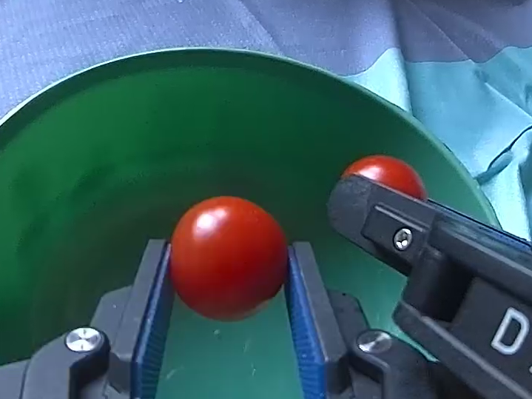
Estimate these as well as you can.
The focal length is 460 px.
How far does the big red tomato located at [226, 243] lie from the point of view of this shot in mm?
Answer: 104 millimeters or so.
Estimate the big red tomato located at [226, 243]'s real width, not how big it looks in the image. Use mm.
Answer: Close to 29 millimeters.
